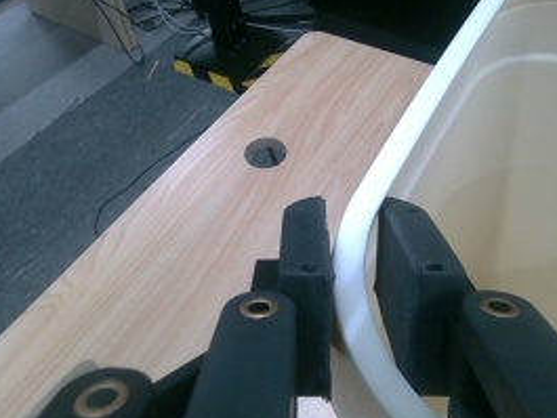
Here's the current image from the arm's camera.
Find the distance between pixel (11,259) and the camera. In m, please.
Around 1.174 meters

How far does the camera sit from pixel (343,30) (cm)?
Around 151.2 centimeters

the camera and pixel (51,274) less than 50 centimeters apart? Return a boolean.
False

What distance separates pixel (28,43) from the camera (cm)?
Around 173.1 centimeters

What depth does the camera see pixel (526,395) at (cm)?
Around 5.1 centimeters

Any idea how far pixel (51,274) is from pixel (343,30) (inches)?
Around 44.9 inches

